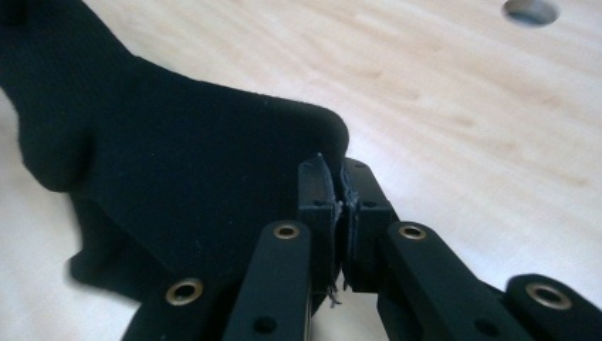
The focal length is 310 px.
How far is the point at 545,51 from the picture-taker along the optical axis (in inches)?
11.09

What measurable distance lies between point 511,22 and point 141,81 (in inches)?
13.57

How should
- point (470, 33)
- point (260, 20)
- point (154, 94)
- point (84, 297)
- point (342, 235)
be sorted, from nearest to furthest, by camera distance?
point (342, 235) < point (154, 94) < point (84, 297) < point (470, 33) < point (260, 20)

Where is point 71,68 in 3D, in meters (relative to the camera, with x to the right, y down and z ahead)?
(-0.143, -0.064, 0.191)

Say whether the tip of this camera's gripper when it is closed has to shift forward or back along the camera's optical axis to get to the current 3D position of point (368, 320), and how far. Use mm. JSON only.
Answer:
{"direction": "forward", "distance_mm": 79}

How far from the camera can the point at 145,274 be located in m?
0.205

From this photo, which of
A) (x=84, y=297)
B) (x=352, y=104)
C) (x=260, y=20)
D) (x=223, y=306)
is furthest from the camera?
(x=260, y=20)

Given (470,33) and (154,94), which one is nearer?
(154,94)

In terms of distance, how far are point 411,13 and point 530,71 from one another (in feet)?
0.425

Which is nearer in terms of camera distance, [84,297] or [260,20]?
[84,297]

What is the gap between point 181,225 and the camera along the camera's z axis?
151 mm

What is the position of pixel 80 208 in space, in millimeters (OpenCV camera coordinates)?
(-172, 29, 240)

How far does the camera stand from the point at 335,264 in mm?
85

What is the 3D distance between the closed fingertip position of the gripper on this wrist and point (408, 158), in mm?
152

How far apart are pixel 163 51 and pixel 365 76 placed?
22.0cm

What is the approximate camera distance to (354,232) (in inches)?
3.14

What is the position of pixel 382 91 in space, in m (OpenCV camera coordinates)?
(0.075, -0.072, 0.278)

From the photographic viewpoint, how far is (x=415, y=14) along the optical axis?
1.066 ft

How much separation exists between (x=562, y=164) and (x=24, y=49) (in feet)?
1.231

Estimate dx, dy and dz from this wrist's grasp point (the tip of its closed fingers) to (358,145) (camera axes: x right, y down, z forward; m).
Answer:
(0.039, -0.029, 0.141)

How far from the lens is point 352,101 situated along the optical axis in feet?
0.906

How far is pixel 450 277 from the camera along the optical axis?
0.058m

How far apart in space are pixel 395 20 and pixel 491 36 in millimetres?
94

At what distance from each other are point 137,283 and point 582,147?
339 millimetres

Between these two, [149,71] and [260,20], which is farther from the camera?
[260,20]

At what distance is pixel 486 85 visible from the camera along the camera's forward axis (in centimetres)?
26.9

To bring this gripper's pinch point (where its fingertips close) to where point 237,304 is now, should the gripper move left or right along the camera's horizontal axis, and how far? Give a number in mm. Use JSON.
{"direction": "left", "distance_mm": 20}
